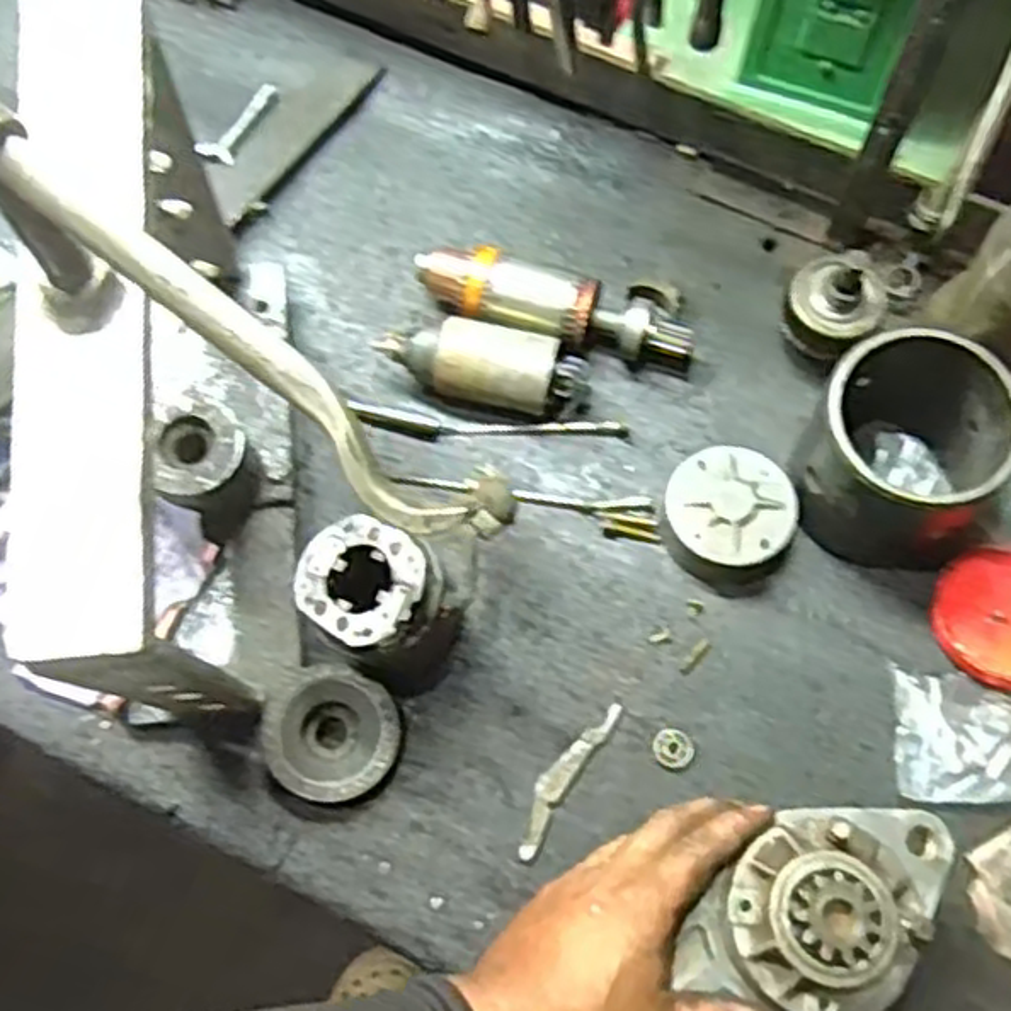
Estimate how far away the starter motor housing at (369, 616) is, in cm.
61.6
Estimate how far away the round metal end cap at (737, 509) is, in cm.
66.6
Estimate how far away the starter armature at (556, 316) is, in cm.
71.9
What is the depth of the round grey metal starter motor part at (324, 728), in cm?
63.8
